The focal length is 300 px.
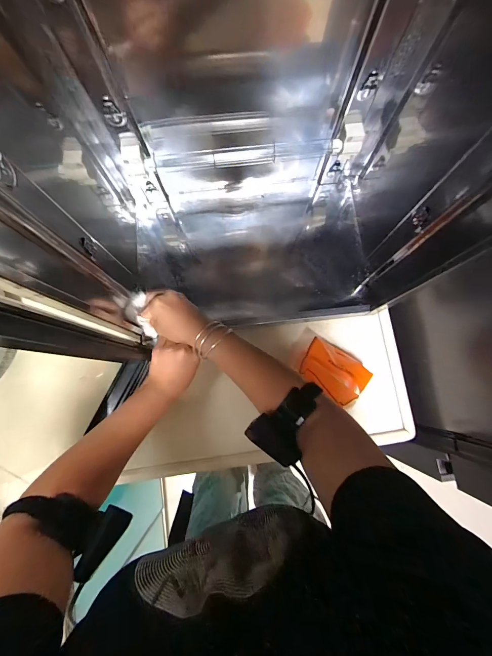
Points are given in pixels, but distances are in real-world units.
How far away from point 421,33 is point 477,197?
0.717ft

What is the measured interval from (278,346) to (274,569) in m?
0.356

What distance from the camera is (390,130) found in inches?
18.17

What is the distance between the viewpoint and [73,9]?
0.289 m

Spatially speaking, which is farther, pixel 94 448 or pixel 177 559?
pixel 94 448

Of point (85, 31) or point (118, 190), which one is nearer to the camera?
point (85, 31)

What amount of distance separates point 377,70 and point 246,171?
273mm

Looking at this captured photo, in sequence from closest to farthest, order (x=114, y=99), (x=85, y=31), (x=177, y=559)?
(x=177, y=559) < (x=85, y=31) < (x=114, y=99)

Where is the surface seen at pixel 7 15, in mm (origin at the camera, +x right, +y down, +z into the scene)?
(-227, -296, 284)

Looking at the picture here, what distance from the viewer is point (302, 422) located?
1.203 ft

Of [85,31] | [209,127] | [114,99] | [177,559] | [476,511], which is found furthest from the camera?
[209,127]

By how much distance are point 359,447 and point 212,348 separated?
8.82 inches

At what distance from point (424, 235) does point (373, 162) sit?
256mm

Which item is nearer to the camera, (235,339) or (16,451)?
(235,339)

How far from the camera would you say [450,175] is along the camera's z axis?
12.17 inches

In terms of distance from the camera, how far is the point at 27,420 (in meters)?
0.540

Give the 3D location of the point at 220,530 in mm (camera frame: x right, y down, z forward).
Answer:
(-25, 201, 297)

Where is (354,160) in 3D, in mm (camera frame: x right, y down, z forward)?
(201, -312, 556)

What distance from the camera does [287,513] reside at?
28.8cm

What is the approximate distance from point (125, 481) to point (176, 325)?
10.34 inches

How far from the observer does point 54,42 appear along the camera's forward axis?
30.8 centimetres

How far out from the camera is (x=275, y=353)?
553 mm

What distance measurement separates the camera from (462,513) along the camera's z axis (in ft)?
1.437
